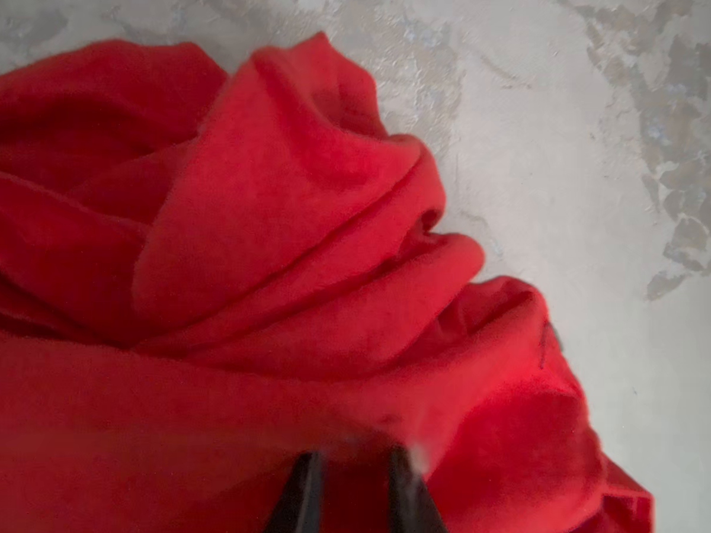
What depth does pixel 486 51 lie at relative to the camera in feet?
0.705

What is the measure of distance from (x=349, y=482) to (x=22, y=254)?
0.101 metres

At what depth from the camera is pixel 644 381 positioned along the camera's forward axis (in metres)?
0.236

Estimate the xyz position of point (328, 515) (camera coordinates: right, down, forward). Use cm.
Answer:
(-0.6, 5.0, 8.8)

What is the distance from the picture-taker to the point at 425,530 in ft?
0.230

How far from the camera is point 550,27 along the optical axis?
228 millimetres

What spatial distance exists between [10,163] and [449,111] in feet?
0.609

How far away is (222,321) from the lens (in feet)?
0.311

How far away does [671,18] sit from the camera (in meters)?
0.256

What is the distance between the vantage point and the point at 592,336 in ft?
0.745

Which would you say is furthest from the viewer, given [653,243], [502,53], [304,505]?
[653,243]

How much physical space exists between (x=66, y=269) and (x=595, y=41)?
11.41 inches

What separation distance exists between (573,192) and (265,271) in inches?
7.90

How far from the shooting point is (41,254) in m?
0.108

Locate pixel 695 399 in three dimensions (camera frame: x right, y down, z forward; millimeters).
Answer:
(207, 75, 246)

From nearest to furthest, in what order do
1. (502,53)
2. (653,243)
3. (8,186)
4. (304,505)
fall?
1. (304,505)
2. (8,186)
3. (502,53)
4. (653,243)

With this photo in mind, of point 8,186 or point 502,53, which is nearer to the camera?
point 8,186

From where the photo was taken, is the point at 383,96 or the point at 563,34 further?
the point at 563,34

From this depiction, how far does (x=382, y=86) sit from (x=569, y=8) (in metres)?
0.134

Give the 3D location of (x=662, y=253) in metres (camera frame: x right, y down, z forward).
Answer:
(0.189, -0.008, 0.244)

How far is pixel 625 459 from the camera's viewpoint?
0.229 m

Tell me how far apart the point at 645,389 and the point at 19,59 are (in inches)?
13.59

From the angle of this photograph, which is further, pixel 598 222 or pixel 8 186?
pixel 598 222
